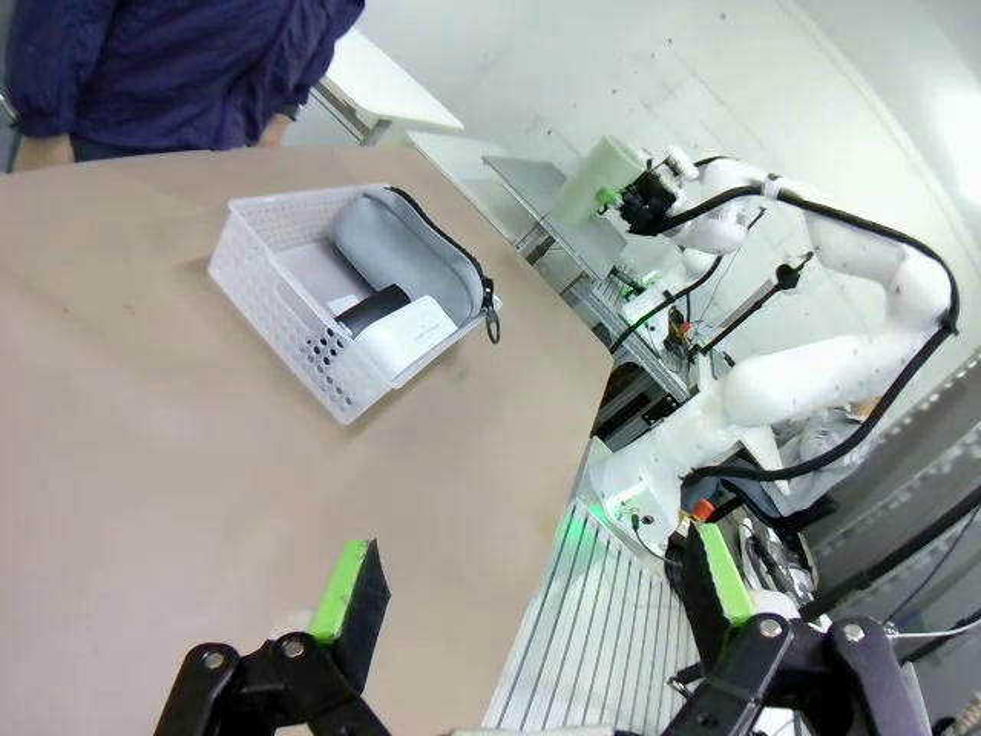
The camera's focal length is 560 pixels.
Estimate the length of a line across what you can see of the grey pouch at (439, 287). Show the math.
Actual size ≈ 24.7 cm
Edges: (351, 203), (495, 341)
Size in the image = √((495 - 351)² + (341 - 203)²) = 199 px
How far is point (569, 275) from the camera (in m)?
2.168
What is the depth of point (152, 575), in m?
0.271
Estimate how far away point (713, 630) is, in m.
0.103
